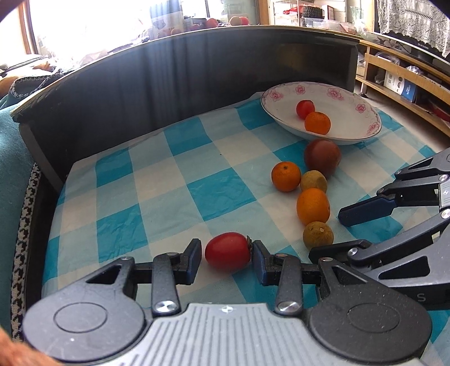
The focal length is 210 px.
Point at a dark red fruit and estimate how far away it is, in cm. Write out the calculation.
Position in the image: (227, 252)
Endpoints: (227, 232), (227, 270)
Size in the image = 270 - 232 = 38 px
True size ≈ 2.9 cm
Distance from the camera = focal length * true size / size in the image = 210 * 2.9 / 38 = 16.0 cm
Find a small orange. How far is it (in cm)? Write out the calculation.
Position in the image: (286, 174)
Endpoints: (271, 176), (301, 176)
Size in the image = 301 - 271 = 30 px
True size ≈ 3.0 cm
Distance from the camera = focal length * true size / size in the image = 210 * 3.0 / 30 = 21.0 cm
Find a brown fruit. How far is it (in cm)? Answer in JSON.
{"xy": [322, 154], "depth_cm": 19.6}
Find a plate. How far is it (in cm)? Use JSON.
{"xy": [355, 122], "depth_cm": 26.4}
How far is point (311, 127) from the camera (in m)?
0.241
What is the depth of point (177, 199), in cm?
21.3
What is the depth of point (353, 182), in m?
0.204
